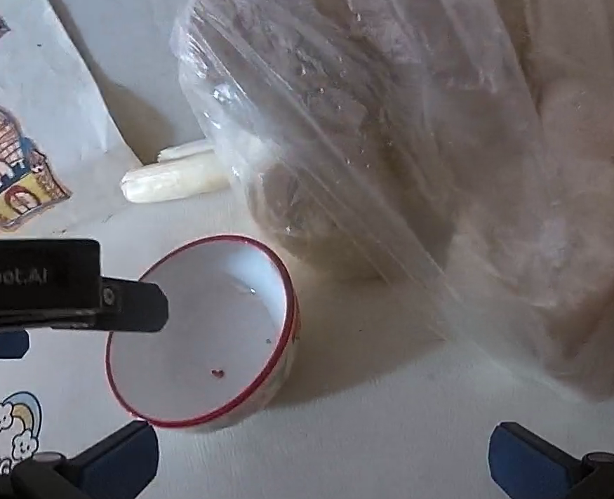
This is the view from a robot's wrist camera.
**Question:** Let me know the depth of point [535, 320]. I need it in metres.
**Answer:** Somewhere near 0.122 m.

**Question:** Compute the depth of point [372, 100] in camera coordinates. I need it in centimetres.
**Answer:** 13.7 cm.

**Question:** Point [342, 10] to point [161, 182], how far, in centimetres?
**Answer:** The distance is about 19.4 cm.

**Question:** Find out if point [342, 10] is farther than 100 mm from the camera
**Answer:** yes

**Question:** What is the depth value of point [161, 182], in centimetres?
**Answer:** Around 30.2 cm.

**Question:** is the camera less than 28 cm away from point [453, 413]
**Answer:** yes

